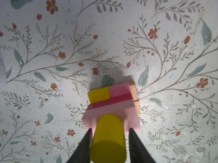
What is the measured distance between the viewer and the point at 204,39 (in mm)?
124

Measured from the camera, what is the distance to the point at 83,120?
0.334ft

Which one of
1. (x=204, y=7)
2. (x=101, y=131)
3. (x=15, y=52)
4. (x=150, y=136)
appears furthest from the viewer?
(x=150, y=136)

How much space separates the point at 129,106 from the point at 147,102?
75 millimetres

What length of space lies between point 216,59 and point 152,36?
0.098 m

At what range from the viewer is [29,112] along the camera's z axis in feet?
0.585

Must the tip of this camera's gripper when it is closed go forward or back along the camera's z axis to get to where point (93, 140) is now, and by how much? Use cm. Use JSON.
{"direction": "back", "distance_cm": 1.8}

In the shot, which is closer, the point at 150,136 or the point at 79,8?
the point at 79,8

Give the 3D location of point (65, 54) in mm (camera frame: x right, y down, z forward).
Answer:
(-67, -38, 143)

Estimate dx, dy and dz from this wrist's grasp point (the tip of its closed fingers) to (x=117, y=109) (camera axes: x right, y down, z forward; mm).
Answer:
(9, -24, 3)

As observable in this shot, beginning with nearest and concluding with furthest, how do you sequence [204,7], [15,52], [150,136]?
[204,7], [15,52], [150,136]

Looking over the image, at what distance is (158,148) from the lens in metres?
0.181

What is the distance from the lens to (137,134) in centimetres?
17.5

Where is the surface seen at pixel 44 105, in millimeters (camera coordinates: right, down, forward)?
(-120, 42, 172)

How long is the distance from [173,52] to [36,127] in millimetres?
278

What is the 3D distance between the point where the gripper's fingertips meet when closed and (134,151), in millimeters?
29

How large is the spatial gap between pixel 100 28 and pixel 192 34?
125mm

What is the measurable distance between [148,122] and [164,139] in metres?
0.049

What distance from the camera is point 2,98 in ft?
0.570

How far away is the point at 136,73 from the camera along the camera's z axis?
143 millimetres

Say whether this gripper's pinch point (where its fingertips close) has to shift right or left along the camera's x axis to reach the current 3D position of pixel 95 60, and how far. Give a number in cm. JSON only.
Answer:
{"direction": "left", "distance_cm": 2.1}

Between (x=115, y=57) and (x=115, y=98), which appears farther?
(x=115, y=57)

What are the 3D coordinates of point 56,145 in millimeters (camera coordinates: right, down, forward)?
(-113, 128, 197)

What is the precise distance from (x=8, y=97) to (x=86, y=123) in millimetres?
175

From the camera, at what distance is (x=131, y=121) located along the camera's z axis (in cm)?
9.7

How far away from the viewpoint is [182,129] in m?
0.165
